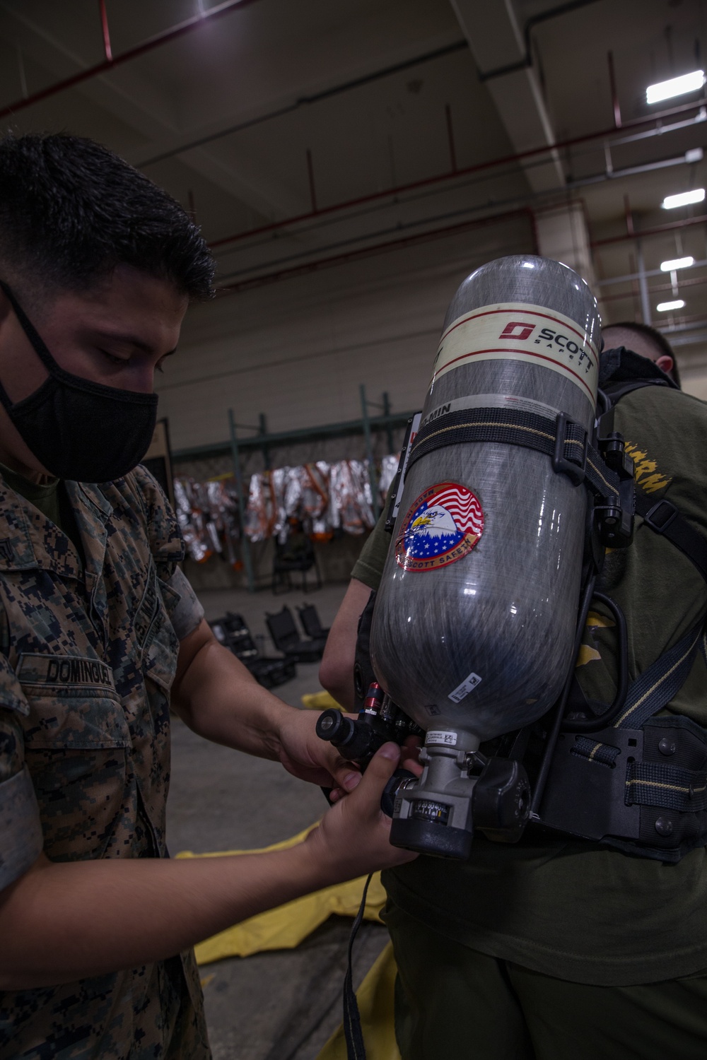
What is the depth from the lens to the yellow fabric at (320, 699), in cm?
344.5
